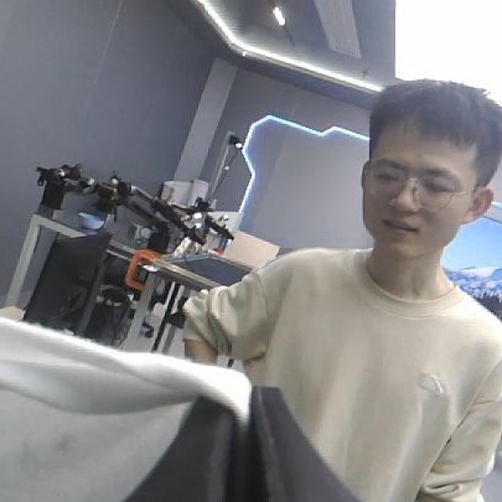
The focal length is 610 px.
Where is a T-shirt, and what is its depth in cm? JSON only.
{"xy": [399, 387], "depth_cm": 96.9}
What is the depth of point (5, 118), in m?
3.253
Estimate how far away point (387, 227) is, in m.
0.924
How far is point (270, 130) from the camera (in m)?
5.123
